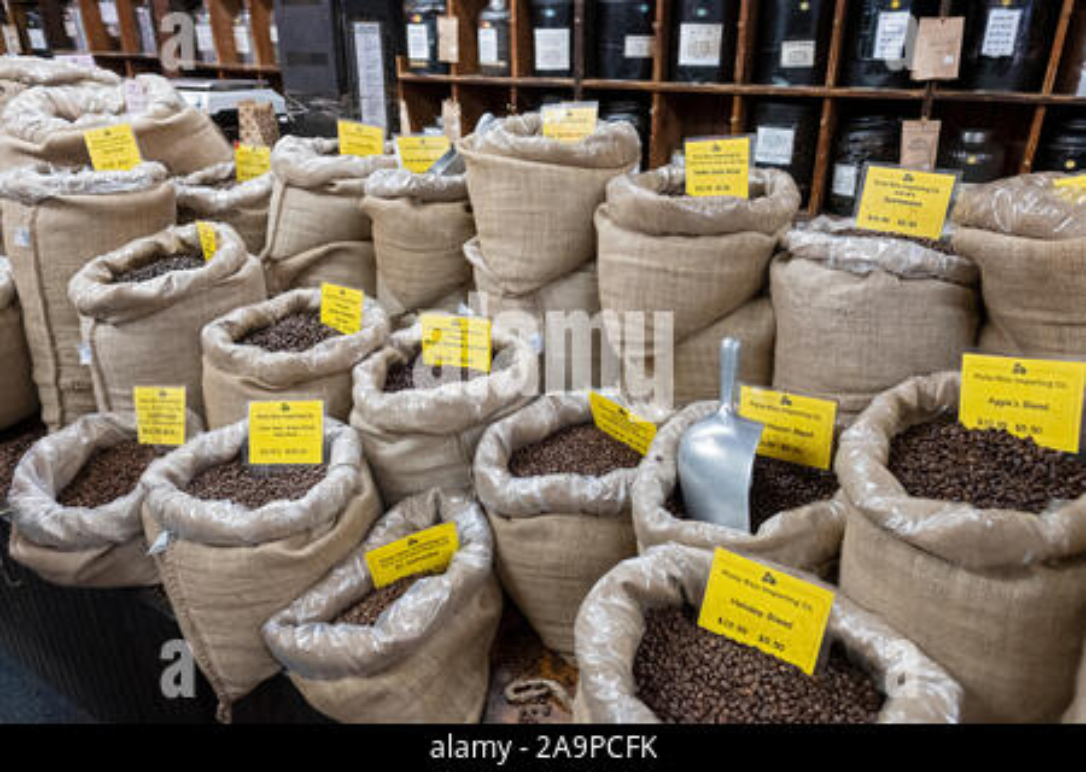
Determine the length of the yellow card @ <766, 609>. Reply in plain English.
I make the yellow card @ <766, 609> about 0.15 meters.
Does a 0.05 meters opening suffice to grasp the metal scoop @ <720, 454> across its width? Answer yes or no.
no
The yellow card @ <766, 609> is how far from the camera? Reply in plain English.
Looks like 1.19 meters.
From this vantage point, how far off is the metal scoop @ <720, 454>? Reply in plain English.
The depth is 1.39 meters.
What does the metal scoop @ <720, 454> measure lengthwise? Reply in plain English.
close to 0.26 meters
